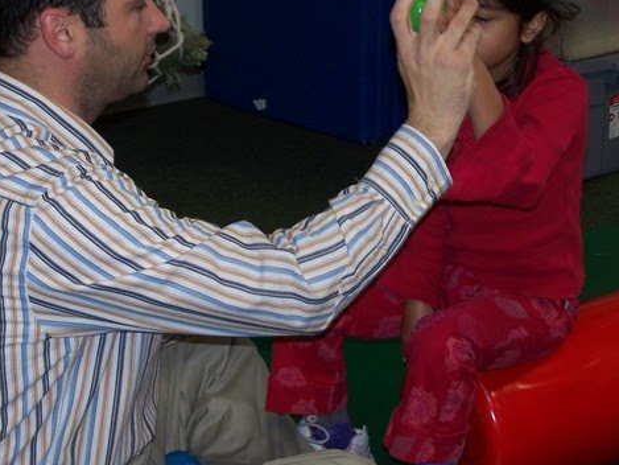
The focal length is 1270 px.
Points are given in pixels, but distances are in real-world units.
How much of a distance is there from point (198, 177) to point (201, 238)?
2.06 meters

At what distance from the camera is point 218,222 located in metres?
3.07

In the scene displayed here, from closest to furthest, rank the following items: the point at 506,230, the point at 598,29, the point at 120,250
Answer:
the point at 120,250 → the point at 506,230 → the point at 598,29

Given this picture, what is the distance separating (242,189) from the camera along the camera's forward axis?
10.8 ft

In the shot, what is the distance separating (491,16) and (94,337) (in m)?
0.79

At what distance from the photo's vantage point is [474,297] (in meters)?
1.87

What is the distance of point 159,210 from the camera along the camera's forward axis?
1333 millimetres

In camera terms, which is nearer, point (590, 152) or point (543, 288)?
point (543, 288)

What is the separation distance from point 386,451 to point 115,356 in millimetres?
769

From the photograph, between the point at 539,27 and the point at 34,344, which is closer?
the point at 34,344

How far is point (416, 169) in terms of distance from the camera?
54.7 inches

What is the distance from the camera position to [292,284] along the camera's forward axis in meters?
1.35

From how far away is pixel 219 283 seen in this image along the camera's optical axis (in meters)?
1.31

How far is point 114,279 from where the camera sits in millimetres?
1277

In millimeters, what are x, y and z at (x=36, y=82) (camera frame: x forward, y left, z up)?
(1405, 303, 166)

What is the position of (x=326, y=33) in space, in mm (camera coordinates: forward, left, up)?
(3558, -48, 557)

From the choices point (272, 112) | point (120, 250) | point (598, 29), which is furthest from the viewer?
point (272, 112)

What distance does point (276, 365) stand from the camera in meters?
1.92

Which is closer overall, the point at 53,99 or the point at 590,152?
the point at 53,99

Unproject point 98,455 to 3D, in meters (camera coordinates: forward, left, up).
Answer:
(1.43, 0.24, -0.25)

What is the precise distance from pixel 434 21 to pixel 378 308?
0.68m

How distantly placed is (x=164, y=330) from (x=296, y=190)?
1.91 metres

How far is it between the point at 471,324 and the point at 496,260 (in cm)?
13
